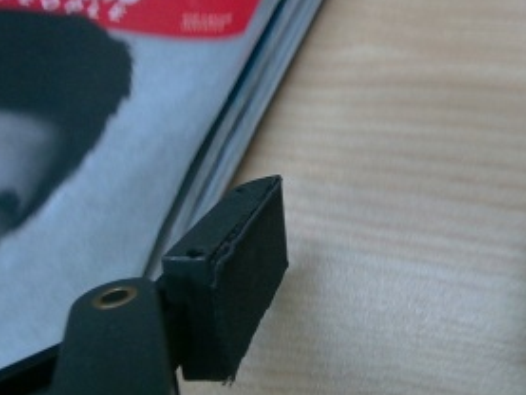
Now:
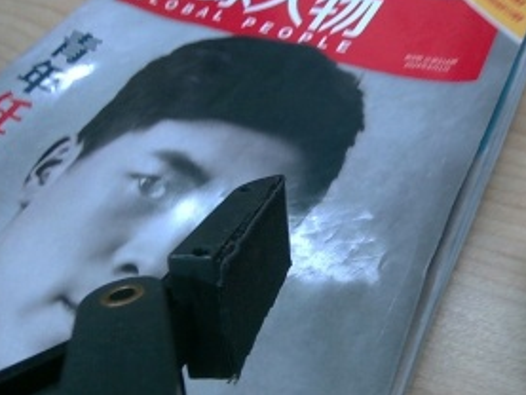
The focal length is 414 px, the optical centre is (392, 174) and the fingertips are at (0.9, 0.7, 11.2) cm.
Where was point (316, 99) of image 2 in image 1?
[78, 70]
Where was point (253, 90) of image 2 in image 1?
[5, 67]
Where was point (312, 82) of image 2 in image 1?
[77, 53]
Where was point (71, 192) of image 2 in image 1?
out of view
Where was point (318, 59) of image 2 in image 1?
[86, 28]
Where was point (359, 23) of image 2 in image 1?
out of view
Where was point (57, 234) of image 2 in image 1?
out of view
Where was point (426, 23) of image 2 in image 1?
out of view
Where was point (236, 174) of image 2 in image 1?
out of view
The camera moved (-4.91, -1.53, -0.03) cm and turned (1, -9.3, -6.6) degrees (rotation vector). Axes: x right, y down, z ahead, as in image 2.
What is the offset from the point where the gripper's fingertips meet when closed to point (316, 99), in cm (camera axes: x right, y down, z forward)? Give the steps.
In image 1: (78, 70)
Lens distortion: small
Corrected for the turn = (78, 70) rotated by (-1, 9.3, 6.6) degrees = (186, 59)
Shift in x = 186 - 316 = -130 px
Pixels from centre = 186 - 392 = -206 px
Depth = (focal length · move right - pixels from centre · move ahead) / shift = (414 · (-4.91) - (-206) · (-0.03)) / (-130) = (-2032.74 - 6.18) / (-130) = -2038.92 / (-130) = 15.7 cm
Right of the camera = (x - centre x) · depth / focal length = (316 - 392) · 15.7 / 414 = -2.9 cm
Down from the camera = (y - centre y) · depth / focal length = (99 - 174) · 15.7 / 414 = -2.8 cm
From the fingertips = (right, down, depth) - fingertips = (-2.9, -2.8, 15.7) - (0.9, 0.7, 11.2) = (-3.8, -3.5, 4.5) cm
Between the fingers? no
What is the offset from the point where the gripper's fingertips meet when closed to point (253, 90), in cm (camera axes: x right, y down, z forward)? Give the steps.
In image 1: (5, 67)
Lens distortion: small
Corrected for the turn = (5, 67) rotated by (-1, 9.3, 6.6) degrees = (128, 52)
Shift in x = 128 - 253 = -125 px
Pixels from centre = 128 - 392 = -264 px
Depth = (focal length · move right - pixels from centre · move ahead) / shift = (414 · (-4.91) - (-264) · (-0.03)) / (-125) = (-2032.74 - 7.92) / (-125) = -2040.66 / (-125) = 16.3 cm
Right of the camera = (x - centre x) · depth / focal length = (253 - 392) · 16.3 / 414 = -5.5 cm
Down from the camera = (y - centre y) · depth / focal length = (90 - 174) · 16.3 / 414 = -3.3 cm
From the fingertips = (right, down, depth) - fingertips = (-5.5, -3.3, 16.3) - (0.9, 0.7, 11.2) = (-6.4, -4.0, 5.1) cm
Between the fingers? no
